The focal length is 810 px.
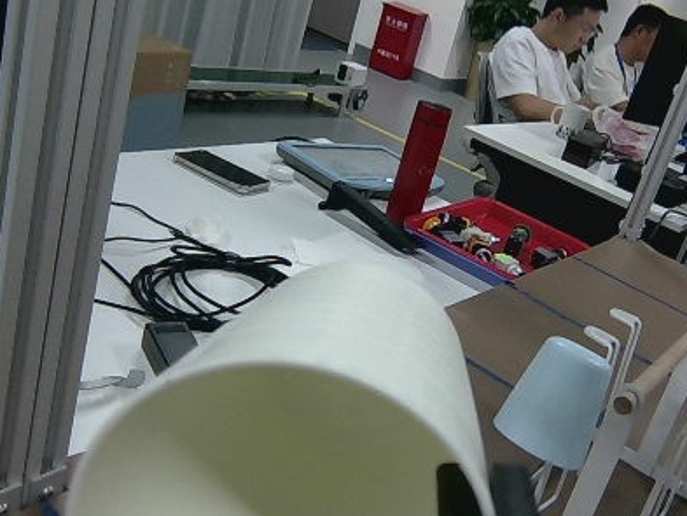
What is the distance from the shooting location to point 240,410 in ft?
0.663

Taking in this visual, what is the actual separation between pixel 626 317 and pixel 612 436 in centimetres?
18.6

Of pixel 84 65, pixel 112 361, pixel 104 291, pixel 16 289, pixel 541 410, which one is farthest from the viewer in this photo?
pixel 104 291

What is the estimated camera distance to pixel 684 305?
1230 millimetres

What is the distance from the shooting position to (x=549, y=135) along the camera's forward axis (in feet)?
8.126

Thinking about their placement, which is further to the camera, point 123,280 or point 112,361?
point 123,280

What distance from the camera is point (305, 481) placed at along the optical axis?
0.662 feet

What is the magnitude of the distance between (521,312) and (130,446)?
93.0 cm

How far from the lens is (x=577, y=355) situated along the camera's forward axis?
61.5cm

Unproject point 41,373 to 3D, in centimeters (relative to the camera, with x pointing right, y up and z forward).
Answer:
(-18.3, -7.0, 52.0)

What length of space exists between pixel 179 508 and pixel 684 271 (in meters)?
1.360

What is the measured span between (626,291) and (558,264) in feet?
0.368

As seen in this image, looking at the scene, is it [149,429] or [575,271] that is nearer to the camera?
[149,429]

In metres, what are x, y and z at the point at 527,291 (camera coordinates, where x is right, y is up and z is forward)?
(0.257, -0.047, 1.122)

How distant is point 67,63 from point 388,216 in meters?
1.009

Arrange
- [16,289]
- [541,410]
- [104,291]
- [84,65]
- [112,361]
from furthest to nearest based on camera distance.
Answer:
1. [104,291]
2. [112,361]
3. [541,410]
4. [16,289]
5. [84,65]

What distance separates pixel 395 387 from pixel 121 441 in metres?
0.060

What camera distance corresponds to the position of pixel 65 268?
49.5 cm

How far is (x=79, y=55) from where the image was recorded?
1.429 ft

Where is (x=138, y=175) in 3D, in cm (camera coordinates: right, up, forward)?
(-32.6, 13.3, 134.4)

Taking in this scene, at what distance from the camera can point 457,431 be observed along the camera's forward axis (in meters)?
0.149

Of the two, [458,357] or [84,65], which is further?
[84,65]

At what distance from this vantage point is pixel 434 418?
0.145 meters
